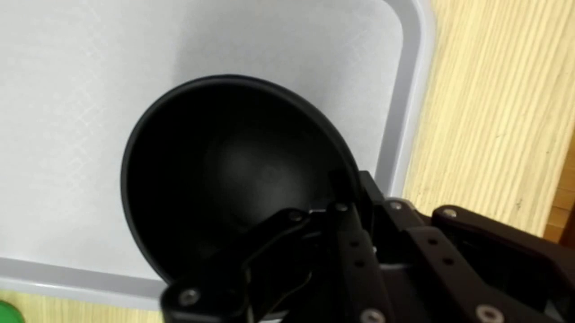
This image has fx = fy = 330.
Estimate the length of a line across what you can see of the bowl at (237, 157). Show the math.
True size ≈ 11.4 cm
Edge pixels: (123, 208), (322, 113)
Size in pixels = √((322 − 123)² + (208 − 113)²) = 221 px
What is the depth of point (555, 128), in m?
0.271
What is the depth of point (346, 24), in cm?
25.5
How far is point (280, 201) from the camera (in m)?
0.209
